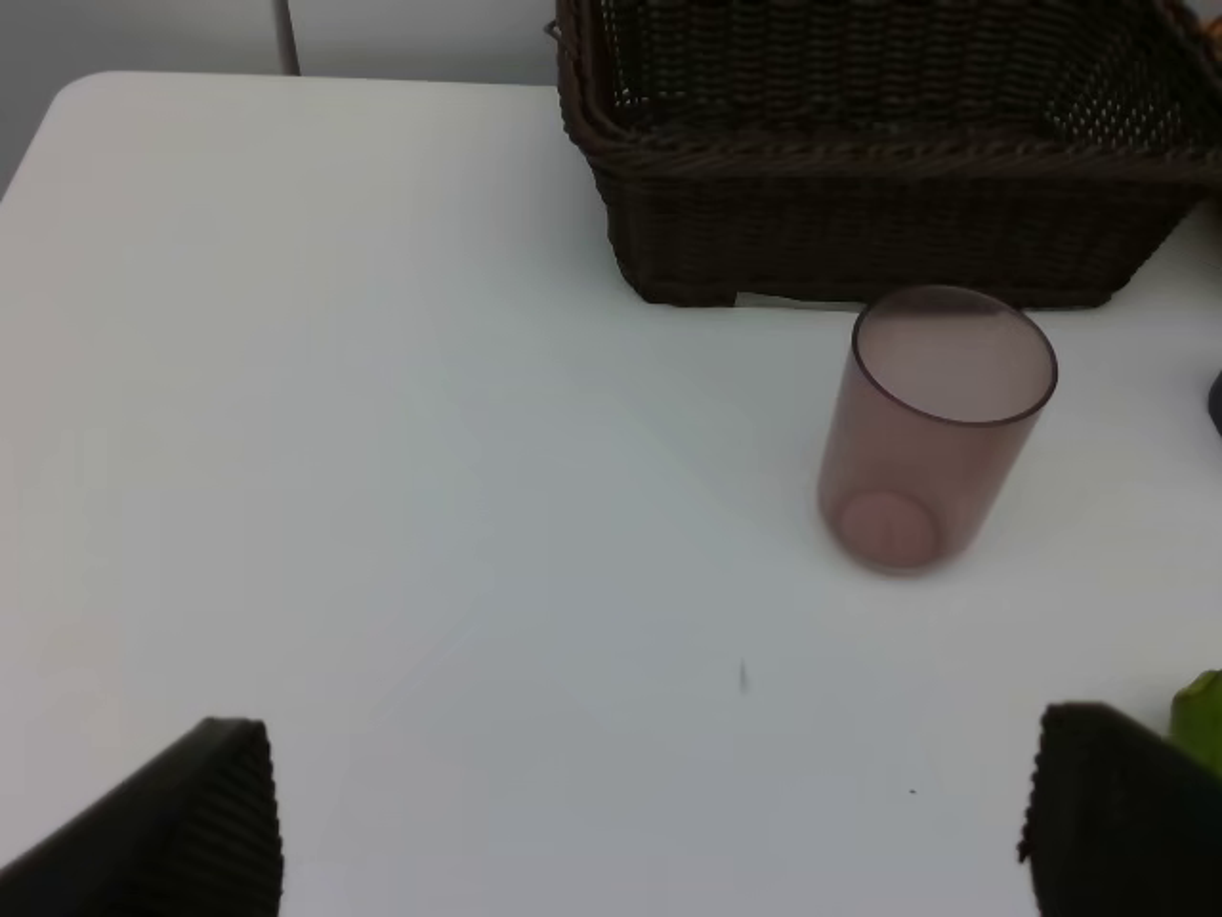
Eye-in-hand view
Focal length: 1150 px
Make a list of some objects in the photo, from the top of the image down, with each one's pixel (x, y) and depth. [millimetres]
- dark brown wicker basket: [1026, 153]; 457 mm
- pink translucent cup: [944, 388]; 425 mm

